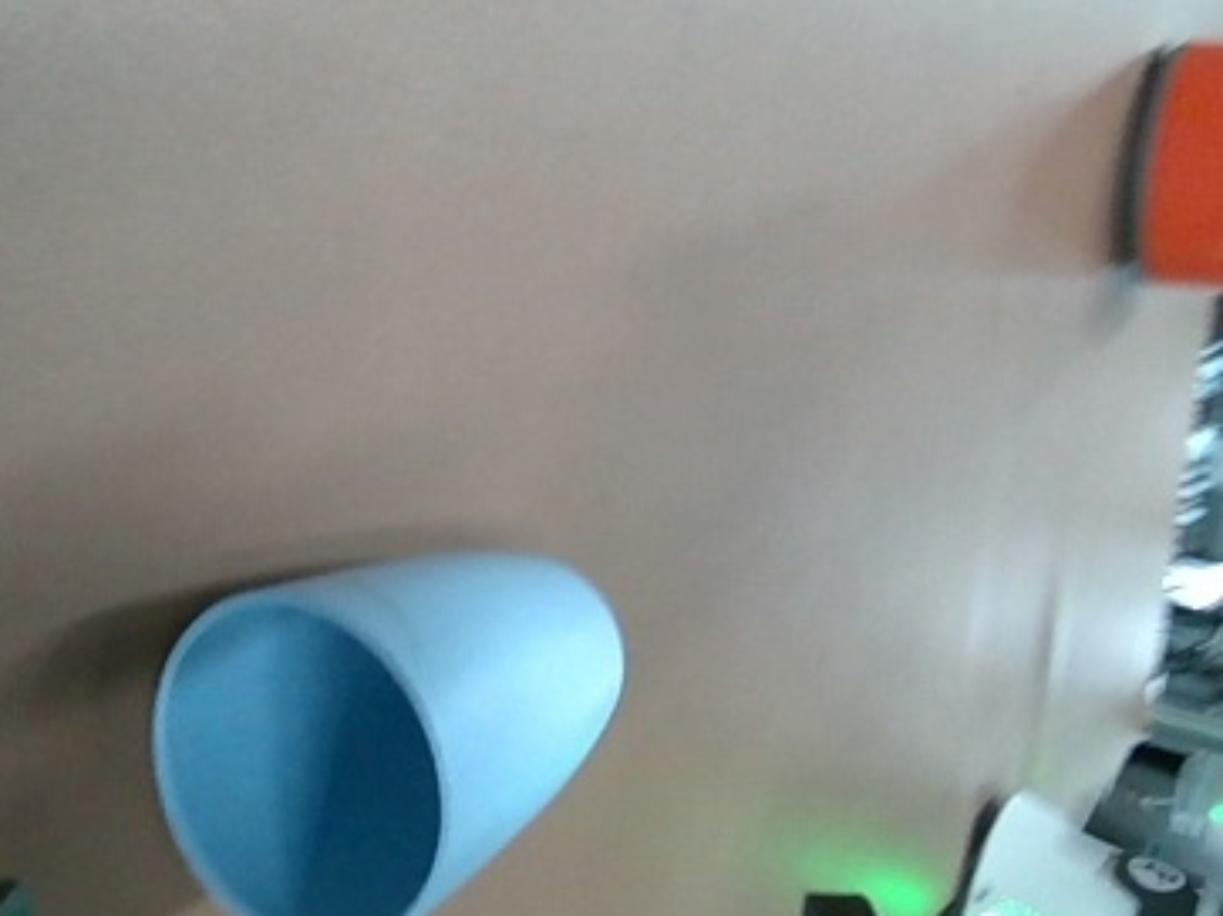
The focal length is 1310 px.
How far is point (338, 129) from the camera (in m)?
0.304
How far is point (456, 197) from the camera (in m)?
0.342
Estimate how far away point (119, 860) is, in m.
0.289
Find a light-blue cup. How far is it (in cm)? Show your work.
Pixel: (365, 729)
Edge pixels: (202, 881), (526, 557)
Size in pixels = sqrt((526 - 202)^2 + (881 - 557)^2) = 458 px
Actual size: about 10.9 cm
Depth = focal length * actual size / size in pixels = 1310 * 10.9 / 458 = 31.2 cm
